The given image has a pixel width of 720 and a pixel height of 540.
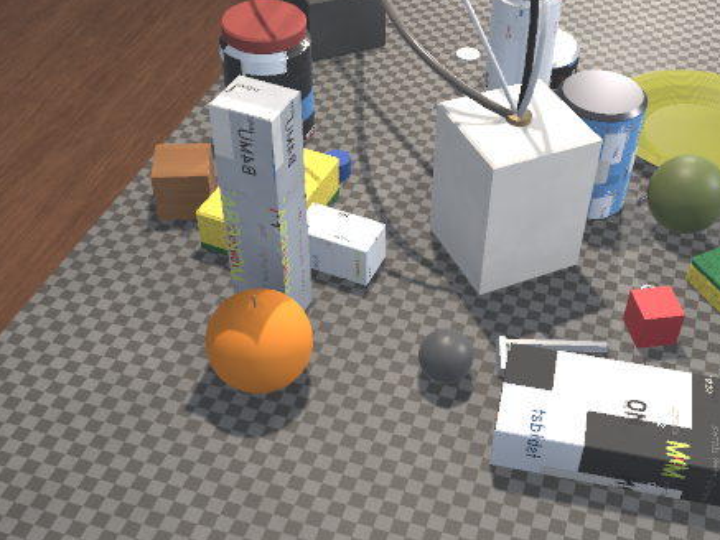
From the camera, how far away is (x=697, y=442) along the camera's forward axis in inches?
23.79

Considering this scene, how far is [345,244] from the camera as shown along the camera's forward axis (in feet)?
2.450

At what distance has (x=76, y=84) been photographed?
7.366ft

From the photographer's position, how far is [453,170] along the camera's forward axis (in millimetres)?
736

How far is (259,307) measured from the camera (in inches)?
25.72

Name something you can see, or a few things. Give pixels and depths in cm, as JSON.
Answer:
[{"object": "hex key", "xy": [547, 343], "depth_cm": 70.8}]

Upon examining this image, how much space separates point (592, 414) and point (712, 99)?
0.470 metres

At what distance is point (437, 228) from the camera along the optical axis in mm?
800

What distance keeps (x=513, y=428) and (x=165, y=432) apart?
0.237 m

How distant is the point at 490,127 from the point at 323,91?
0.309 meters

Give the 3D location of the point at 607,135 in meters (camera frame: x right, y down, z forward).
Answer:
(0.198, -0.108, 0.759)

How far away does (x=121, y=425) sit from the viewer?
0.667 meters

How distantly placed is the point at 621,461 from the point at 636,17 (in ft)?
2.150

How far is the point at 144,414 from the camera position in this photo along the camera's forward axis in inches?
26.54

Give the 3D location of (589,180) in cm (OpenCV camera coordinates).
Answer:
(17.4, -6.8, 71.9)
